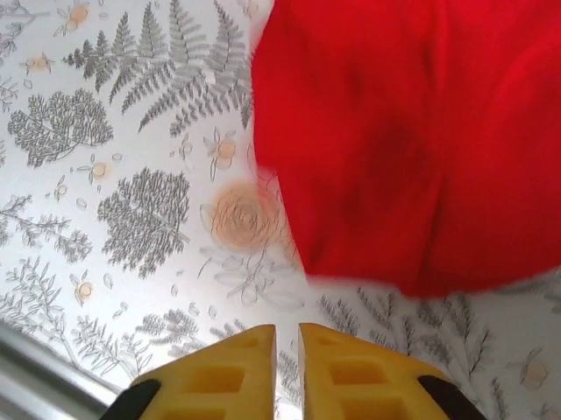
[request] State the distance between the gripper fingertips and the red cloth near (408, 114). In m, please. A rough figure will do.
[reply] ~0.15 meters.
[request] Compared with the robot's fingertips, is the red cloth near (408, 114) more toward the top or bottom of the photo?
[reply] Top.
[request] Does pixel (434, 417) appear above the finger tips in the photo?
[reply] No.
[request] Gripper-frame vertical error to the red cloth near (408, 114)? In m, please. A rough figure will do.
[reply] 0.04 meters up.
